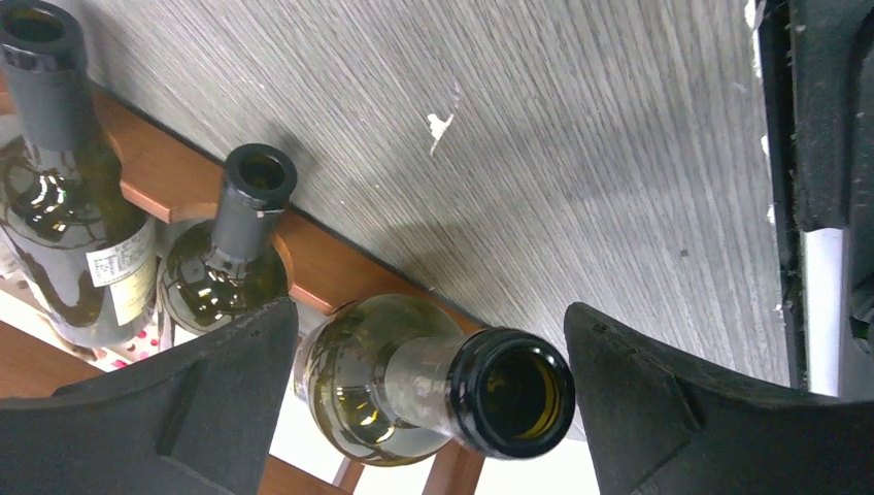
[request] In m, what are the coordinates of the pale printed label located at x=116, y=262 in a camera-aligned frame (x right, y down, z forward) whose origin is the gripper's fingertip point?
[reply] (-0.191, -0.011, 0.117)
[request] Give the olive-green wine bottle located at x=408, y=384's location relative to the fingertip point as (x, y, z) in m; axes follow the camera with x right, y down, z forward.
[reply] (-0.006, 0.022, -0.016)
